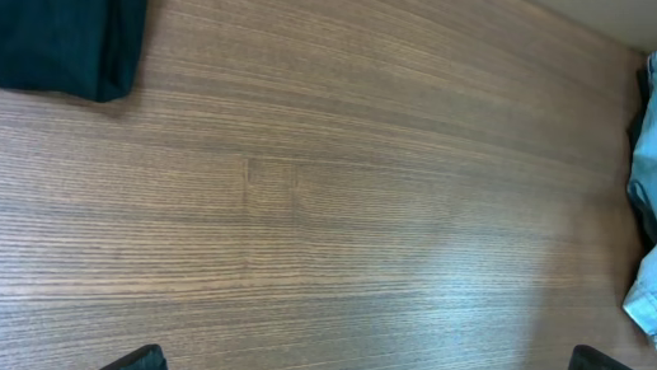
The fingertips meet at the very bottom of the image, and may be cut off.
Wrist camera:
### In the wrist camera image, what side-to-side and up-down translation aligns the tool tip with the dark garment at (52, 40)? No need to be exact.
170 millimeters to the left, 62 millimeters up

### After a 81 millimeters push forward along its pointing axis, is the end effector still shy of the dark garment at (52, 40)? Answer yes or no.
yes

